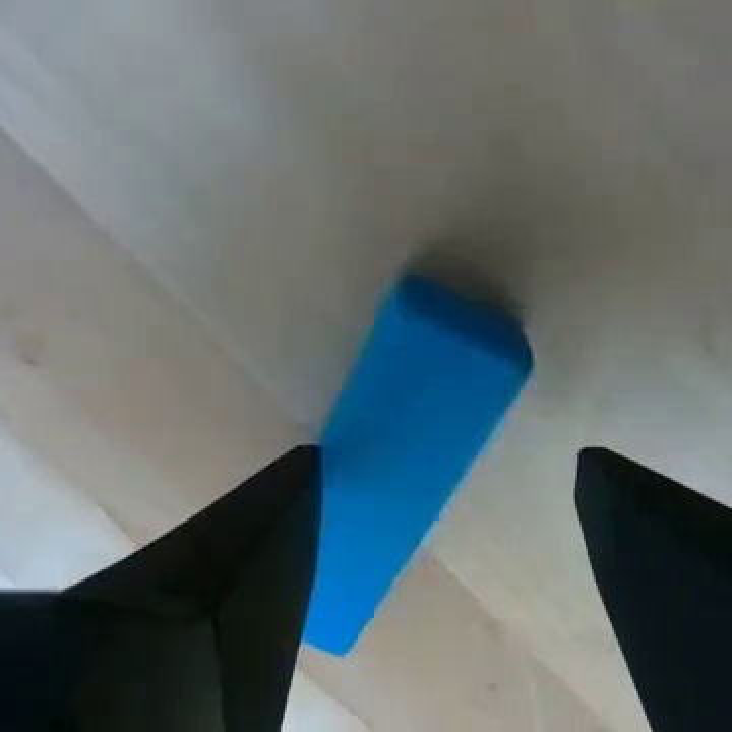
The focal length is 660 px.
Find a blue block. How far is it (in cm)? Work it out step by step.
Location: (417, 456)
Edges: (321, 435), (450, 499)
Span in pixels = √((450 − 321)² + (499 − 435)²) = 144 px
Actual span ≈ 2.5 cm
Distance = focal length × actual span ÷ span in pixels = 660 × 2.5 ÷ 144 = 11.5 cm
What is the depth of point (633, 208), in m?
0.10
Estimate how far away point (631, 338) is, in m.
0.11
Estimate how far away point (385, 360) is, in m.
0.10
